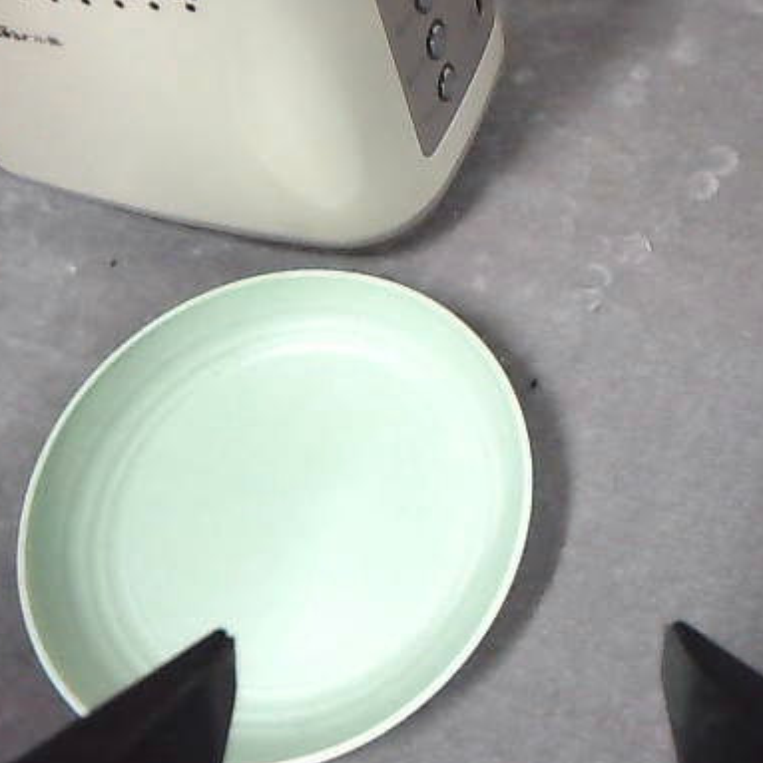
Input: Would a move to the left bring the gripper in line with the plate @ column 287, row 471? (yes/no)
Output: yes
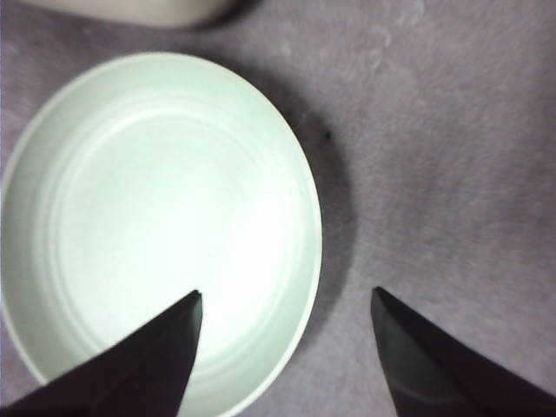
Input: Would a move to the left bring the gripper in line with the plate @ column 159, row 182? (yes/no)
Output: yes
